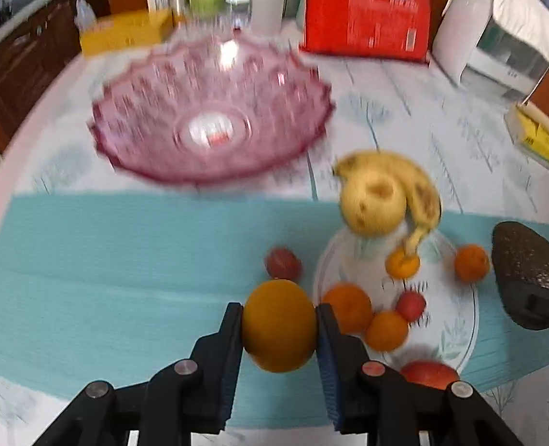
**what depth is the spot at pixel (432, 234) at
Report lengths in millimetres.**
about 323 millimetres

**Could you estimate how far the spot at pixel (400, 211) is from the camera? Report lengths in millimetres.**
about 270 millimetres

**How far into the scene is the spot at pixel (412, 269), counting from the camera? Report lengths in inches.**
about 10.6 inches

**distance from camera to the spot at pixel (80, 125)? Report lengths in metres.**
about 0.357 metres

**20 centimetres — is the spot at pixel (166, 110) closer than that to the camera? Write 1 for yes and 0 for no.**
0

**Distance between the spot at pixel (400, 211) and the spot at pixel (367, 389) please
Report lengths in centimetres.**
about 23.2 centimetres

